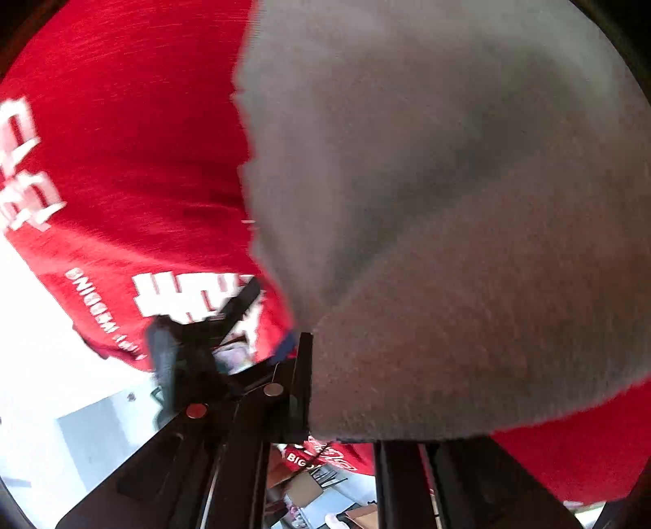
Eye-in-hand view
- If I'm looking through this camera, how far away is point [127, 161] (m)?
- Close to 0.180 meters.
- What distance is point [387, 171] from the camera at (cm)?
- About 9.8 centimeters.
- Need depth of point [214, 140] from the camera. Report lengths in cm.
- About 21.0 centimeters.
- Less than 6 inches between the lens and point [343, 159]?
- yes
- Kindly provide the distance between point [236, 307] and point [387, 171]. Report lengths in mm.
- It comes to 114 millimeters.
